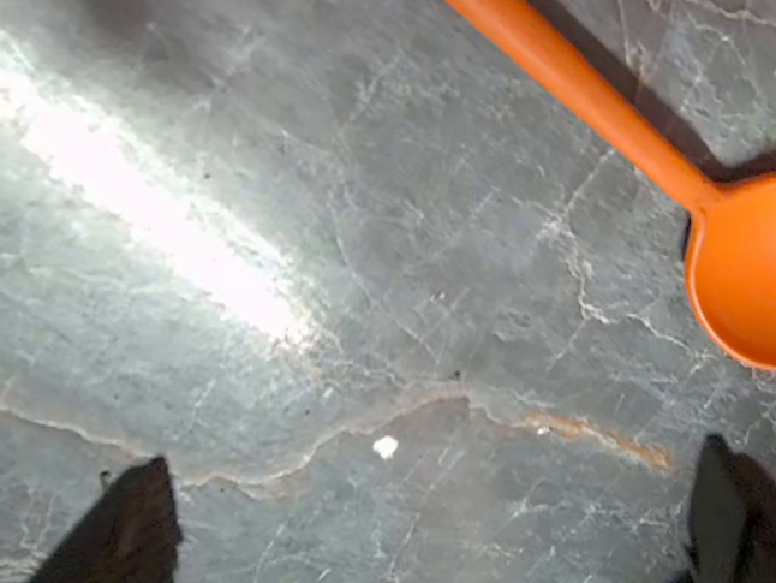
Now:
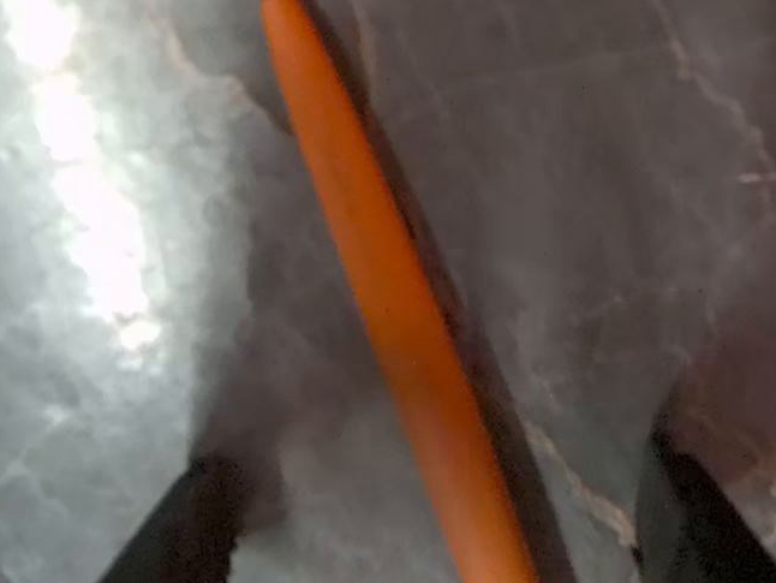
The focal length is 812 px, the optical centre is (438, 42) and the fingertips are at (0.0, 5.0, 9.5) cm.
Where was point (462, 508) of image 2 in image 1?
[486, 13]
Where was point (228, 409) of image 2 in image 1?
[303, 32]
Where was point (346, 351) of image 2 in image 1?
out of view
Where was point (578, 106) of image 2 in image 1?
out of view
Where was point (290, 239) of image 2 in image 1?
out of view
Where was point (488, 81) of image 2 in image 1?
out of view
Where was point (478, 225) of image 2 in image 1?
out of view
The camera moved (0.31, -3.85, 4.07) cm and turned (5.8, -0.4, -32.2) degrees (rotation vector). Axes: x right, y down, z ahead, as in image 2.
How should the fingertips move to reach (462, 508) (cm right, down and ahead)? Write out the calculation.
Same point in image 1: (486, 13)
Lens distortion: small, but non-square pixels can throw off triangulation
Estimated depth ≈ 9.1 cm
Right of the camera ≈ 0.3 cm
Down from the camera ≈ 4.9 cm
Offset = (right, down, depth) − fingertips = (0.3, 4.9, 9.1) − (0.0, 5.0, 9.5) = (0.3, -0.1, -0.4) cm
Between the fingers? yes
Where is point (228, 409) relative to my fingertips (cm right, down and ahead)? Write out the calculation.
Same point in image 1: (303, 32)
Lens distortion: small
Corrected for the turn = (303, 32) rotated by (-5.8, 0.4, 32.2) degrees = (312, 41)
Shift in y = 41 − 409 = -368 px
Pixels from centre = 41 − 42 = -1 px
Depth = (focal length × move down − pixels from centre × move ahead) ÷ shift = (812 × (-3.85) − (-1) × 4.07) ÷ (-368) = (-3126.2 − (-4.07)) ÷ (-368) = -3122.13 ÷ (-368) = 8.5 cm
Right of the camera ≈ -2.2 cm
Down from the camera ≈ 3.6 cm
Offset = (right, down, depth) − fingertips = (-2.2, 3.6, 8.5) − (0.0, 5.0, 9.5) = (-2.2, -1.4, -1.0) cm
Between the fingers? maybe
